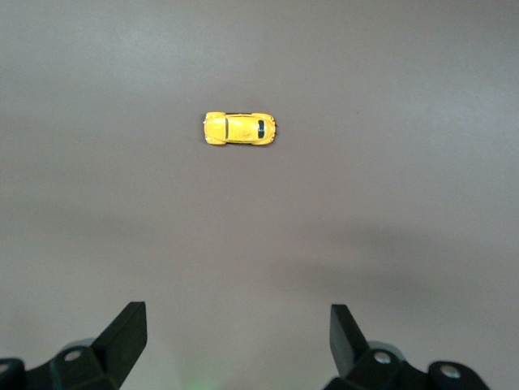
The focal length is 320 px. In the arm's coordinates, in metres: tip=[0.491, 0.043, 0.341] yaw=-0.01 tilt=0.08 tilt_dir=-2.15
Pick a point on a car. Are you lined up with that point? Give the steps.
Car: pixel (224, 127)
Going straight down, the gripper lands at: (262, 193)
Error right in the image ~ -0.053 m
Error up in the image ~ 0.101 m
Image right, in the arm's axes = (cos(yaw), sin(yaw)) = (cos(-0.01), sin(-0.01)) = (1.000, -0.010)
Image up, in the arm's axes = (-sin(yaw), cos(yaw)) = (0.010, 1.000)
Move = error right * image right + error up * image up = -0.053 * (1.000, -0.010) + 0.101 * (0.010, 1.000) = (-0.052, 0.102) m
New position = tip + move = (0.491, 0.043) + (-0.052, 0.102) = (0.439, 0.145) m
Distance to move = sqrt((-0.052)**2 + 0.102**2) = 0.114 m
Lined up (within 0.02 m)? 0.114 >= 0.02, so no
